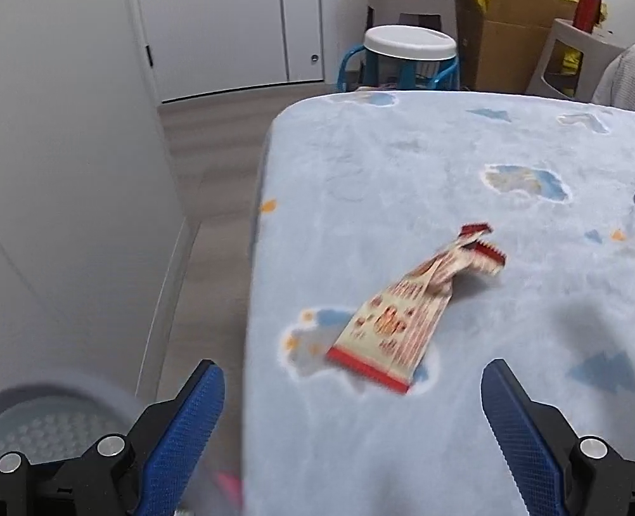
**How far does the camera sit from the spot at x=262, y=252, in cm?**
27.7 cm.

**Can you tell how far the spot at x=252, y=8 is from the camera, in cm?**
138.5 cm.

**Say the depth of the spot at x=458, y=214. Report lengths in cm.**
28.9 cm.

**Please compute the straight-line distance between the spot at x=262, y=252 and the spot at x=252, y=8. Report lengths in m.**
1.543 m.

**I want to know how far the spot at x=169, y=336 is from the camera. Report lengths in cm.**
78.3 cm.

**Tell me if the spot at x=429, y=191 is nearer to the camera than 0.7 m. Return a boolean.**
True

